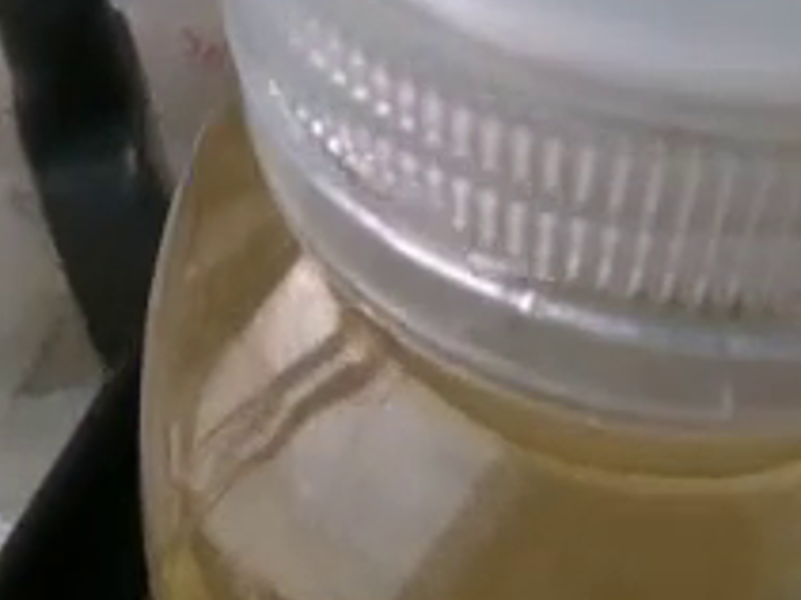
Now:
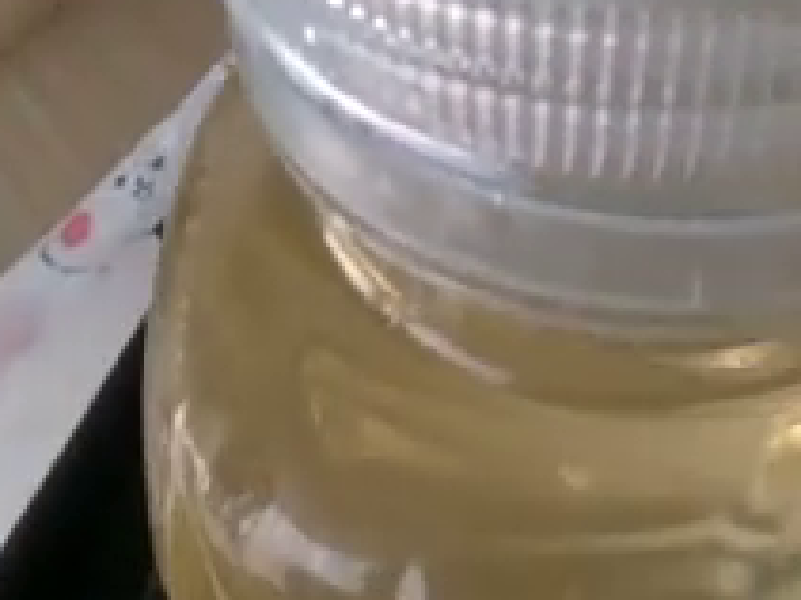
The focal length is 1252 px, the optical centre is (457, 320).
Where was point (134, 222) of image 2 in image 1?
out of view
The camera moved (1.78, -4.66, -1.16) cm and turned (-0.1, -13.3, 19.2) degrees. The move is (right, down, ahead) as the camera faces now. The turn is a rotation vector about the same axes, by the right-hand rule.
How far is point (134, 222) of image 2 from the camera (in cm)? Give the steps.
Match in image 1: out of view, so can't triangulate
Estimated depth ≈ 37.2 cm
